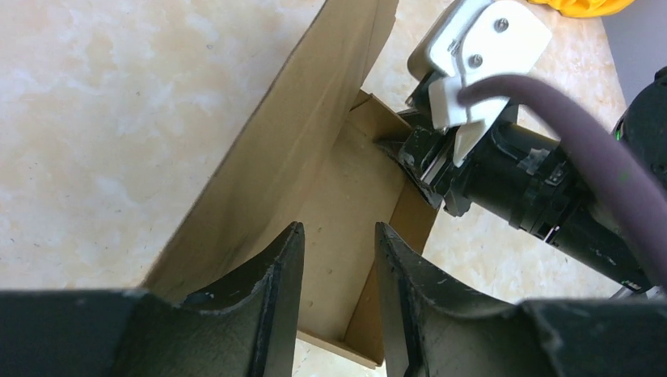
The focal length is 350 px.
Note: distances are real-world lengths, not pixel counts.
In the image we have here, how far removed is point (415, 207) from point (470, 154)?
10.6 centimetres

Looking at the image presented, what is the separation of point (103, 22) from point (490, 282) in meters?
0.413

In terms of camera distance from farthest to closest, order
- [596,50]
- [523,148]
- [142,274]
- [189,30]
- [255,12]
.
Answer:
1. [596,50]
2. [255,12]
3. [189,30]
4. [142,274]
5. [523,148]

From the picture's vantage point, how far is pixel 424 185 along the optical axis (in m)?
0.205

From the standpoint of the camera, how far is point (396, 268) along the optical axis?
95 mm

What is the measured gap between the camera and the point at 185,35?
25.7 centimetres

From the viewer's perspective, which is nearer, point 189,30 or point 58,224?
point 58,224

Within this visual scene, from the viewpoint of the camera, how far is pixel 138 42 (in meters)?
0.242

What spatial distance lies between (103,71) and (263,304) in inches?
9.11

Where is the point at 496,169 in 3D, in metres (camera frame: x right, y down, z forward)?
(0.095, -0.011, 0.201)

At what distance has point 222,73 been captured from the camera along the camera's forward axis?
26.7 centimetres

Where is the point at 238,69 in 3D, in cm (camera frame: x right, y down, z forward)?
(-7.4, -9.3, 27.3)

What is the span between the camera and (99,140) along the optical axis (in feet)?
0.738

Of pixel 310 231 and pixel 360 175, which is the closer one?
pixel 310 231

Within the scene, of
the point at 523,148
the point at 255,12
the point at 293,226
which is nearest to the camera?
the point at 293,226

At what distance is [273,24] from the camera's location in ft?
0.954

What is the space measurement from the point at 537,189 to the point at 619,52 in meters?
0.595

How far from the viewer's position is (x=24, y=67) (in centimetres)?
21.2

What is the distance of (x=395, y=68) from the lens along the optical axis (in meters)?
0.347

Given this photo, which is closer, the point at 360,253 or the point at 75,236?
the point at 75,236

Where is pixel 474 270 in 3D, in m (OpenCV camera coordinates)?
(0.148, 0.087, 0.365)

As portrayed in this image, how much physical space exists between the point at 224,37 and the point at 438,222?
0.256m

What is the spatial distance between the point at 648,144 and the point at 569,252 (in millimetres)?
89
